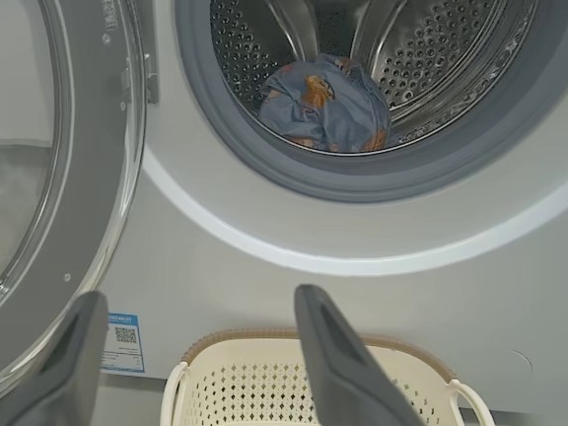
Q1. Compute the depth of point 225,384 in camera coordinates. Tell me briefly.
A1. It's 0.550 meters away.

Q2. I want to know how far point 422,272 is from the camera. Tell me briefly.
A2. Estimated at 0.535 meters.

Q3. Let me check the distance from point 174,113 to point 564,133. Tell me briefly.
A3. roughly 0.339 meters

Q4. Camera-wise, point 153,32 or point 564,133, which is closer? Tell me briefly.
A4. Point 153,32 is the nearer one.

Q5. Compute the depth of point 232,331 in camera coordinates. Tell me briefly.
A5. Its depth is about 0.543 meters.

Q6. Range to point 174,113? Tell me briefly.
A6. I'd say 0.435 meters.

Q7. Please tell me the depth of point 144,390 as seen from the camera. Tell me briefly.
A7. Looks like 0.550 meters.

